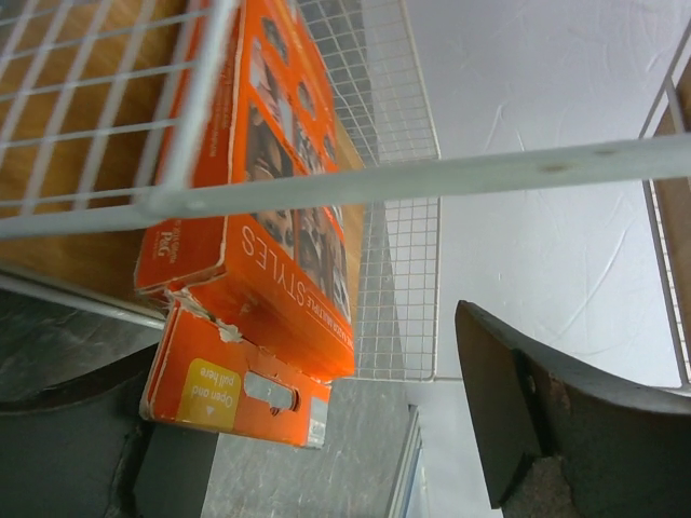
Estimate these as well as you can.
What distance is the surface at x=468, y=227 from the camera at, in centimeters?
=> 53.7 centimeters
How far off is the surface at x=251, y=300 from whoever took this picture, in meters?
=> 0.096 meters
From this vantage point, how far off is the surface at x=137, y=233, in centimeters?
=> 14.1 centimeters
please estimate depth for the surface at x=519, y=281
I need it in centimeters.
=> 54.8 centimeters
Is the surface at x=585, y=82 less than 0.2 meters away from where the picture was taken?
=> no
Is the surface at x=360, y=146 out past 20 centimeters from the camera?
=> yes
